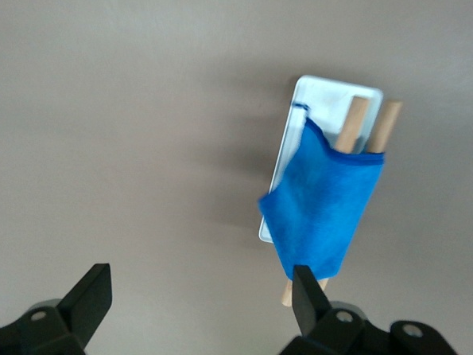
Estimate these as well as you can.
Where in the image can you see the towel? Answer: <325, 203>
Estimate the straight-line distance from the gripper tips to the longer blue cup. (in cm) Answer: I can't tell, because I don't see any longer blue cup.
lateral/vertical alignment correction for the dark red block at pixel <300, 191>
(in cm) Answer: I can't see the dark red block here.
